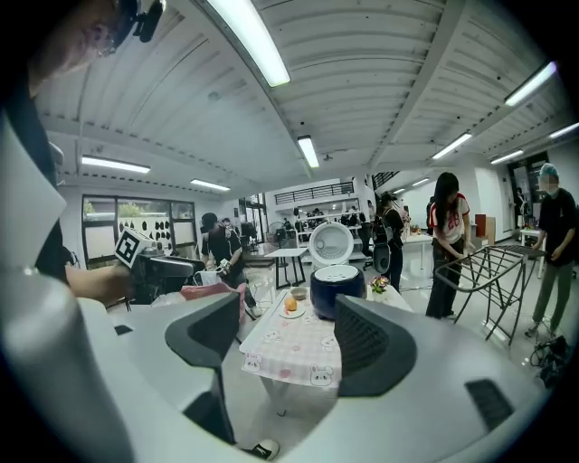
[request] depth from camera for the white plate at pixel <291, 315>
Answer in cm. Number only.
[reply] 67.2
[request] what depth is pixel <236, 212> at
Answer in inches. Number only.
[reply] 189.3
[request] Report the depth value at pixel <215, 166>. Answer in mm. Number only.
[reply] 2923
